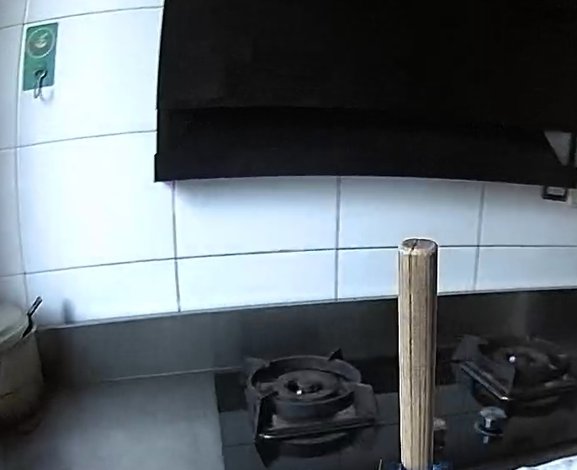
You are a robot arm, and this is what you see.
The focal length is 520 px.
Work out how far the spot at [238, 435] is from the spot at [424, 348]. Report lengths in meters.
It comes to 0.724 meters.
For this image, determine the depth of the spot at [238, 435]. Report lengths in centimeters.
The depth is 76.1 centimeters.
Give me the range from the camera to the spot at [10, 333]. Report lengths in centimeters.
79.6 centimeters, roughly.
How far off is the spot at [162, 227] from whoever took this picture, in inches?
Roughly 39.4 inches.
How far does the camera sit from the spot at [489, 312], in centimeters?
Maybe 111.0 centimeters.
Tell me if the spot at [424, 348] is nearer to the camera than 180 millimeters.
yes
